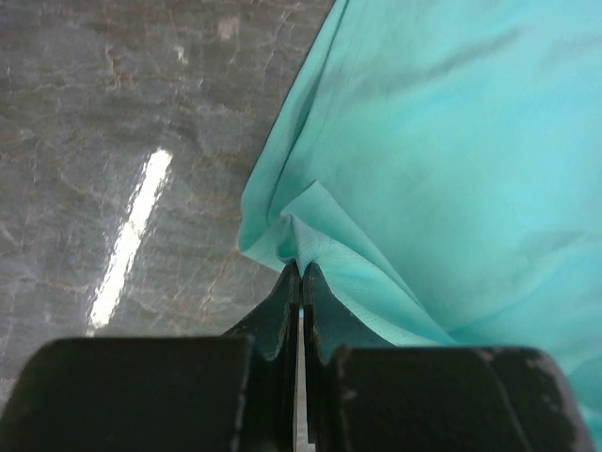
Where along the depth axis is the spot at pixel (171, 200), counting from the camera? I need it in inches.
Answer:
about 8 in
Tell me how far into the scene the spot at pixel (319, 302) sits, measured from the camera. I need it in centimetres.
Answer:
about 10 cm
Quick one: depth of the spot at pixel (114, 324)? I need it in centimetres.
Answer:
about 22 cm
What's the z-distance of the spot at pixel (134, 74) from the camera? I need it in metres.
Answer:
about 0.20 m
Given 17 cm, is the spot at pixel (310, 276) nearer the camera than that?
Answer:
yes
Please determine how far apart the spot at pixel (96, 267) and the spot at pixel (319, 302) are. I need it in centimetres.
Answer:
about 16 cm
